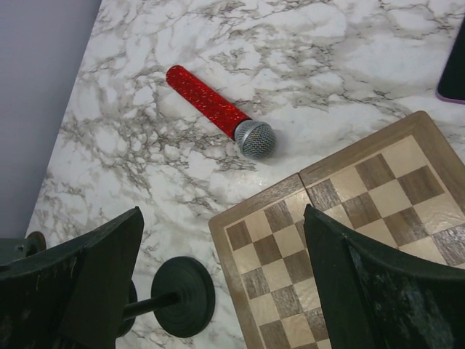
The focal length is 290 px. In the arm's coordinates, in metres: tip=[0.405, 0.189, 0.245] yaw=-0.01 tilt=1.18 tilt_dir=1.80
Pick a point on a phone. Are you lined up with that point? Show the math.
Phone: at (451, 87)
Spot straight below the gripper: (324, 232)
Offset right in the image ≈ 0.146 m
Offset up in the image ≈ 0.140 m
Image right, in the arm's axes = (cos(yaw), sin(yaw)) = (cos(-0.01), sin(-0.01)) = (1.000, -0.010)
Image up, in the arm's axes = (-sin(yaw), cos(yaw)) = (0.010, 1.000)
Move = offset right × image right + offset up × image up = 0.146 × (1.000, -0.010) + 0.140 × (0.010, 1.000) = (0.147, 0.139) m
New position = tip + move = (0.405, 0.189) + (0.147, 0.139) = (0.552, 0.328) m
Length of the move = √(0.147² + 0.139²) = 0.202 m
Lined up (within 0.02 m)? 0.202 ≥ 0.02, so no
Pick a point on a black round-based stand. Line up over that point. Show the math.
Black round-based stand: at (182, 303)
Spot straight below the gripper: (324, 232)
Offset right in the image ≈ -0.200 m
Offset up in the image ≈ -0.092 m
Image right, in the arm's axes = (cos(yaw), sin(yaw)) = (cos(-0.01), sin(-0.01)) = (1.000, -0.010)
Image up, in the arm's axes = (-sin(yaw), cos(yaw)) = (0.010, 1.000)
Move = offset right × image right + offset up × image up = -0.200 × (1.000, -0.010) + (-0.092) × (0.010, 1.000) = (-0.201, -0.090) m
New position = tip + move = (0.405, 0.189) + (-0.201, -0.090) = (0.204, 0.099) m
Length of the move = √((-0.201)² + (-0.090)²) = 0.220 m
Lined up to begin with (within 0.02 m)? 0.220 ≥ 0.02, so no
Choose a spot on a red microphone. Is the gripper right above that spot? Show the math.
Red microphone: at (254, 137)
Spot straight below the gripper: (324, 232)
Offset right in the image ≈ -0.062 m
Offset up in the image ≈ 0.114 m
Image right, in the arm's axes = (cos(yaw), sin(yaw)) = (cos(-0.01), sin(-0.01)) = (1.000, -0.010)
Image up, in the arm's axes = (-sin(yaw), cos(yaw)) = (0.010, 1.000)
Move = offset right × image right + offset up × image up = -0.062 × (1.000, -0.010) + 0.114 × (0.010, 1.000) = (-0.061, 0.115) m
New position = tip + move = (0.405, 0.189) + (-0.061, 0.115) = (0.344, 0.304) m
Length of the move = √((-0.061)² + 0.115²) = 0.130 m
Lined up (within 0.02 m)? 0.130 ≥ 0.02, so no
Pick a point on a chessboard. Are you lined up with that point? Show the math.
Chessboard: at (393, 187)
Spot straight below the gripper: (324, 232)
Offset right in the image ≈ 0.079 m
Offset up in the image ≈ 0.041 m
Image right, in the arm's axes = (cos(yaw), sin(yaw)) = (cos(-0.01), sin(-0.01)) = (1.000, -0.010)
Image up, in the arm's axes = (-sin(yaw), cos(yaw)) = (0.010, 1.000)
Move = offset right × image right + offset up × image up = 0.079 × (1.000, -0.010) + 0.041 × (0.010, 1.000) = (0.079, 0.040) m
New position = tip + move = (0.405, 0.189) + (0.079, 0.040) = (0.484, 0.229) m
Length of the move = √(0.079² + 0.040²) = 0.089 m
Lined up (within 0.02 m)? 0.089 ≥ 0.02, so no
